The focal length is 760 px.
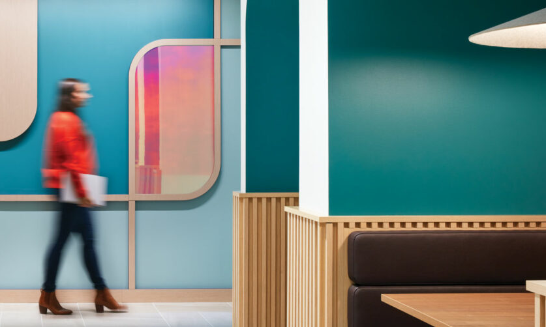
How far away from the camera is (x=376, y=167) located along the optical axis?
307cm

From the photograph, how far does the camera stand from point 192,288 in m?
5.85

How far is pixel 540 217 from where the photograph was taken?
317 cm

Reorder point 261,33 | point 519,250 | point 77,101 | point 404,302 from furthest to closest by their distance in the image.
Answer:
point 77,101, point 261,33, point 519,250, point 404,302

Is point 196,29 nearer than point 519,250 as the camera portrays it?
No

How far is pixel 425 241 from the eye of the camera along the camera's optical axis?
9.46ft

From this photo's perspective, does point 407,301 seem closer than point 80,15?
Yes

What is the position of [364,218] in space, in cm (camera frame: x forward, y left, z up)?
(302, -36, -22)

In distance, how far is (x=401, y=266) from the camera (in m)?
2.86

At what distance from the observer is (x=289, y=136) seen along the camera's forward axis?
4380mm

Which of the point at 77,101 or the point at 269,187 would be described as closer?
the point at 269,187

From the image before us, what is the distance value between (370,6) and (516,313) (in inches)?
54.8

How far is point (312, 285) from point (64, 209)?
2795 millimetres

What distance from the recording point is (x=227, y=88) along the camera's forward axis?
19.3 ft

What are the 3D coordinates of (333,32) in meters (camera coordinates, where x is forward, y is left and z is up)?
(3.00, -0.24, 0.52)

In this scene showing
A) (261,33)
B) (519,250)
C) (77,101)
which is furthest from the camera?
(77,101)

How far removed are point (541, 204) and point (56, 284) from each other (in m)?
3.75

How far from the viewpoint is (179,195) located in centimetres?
581

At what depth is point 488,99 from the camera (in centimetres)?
316

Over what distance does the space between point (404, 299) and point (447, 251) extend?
1.84ft

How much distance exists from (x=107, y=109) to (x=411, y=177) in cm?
329

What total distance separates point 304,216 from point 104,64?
308 centimetres

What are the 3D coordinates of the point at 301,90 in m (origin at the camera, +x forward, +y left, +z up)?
(3.42, -0.13, 0.33)
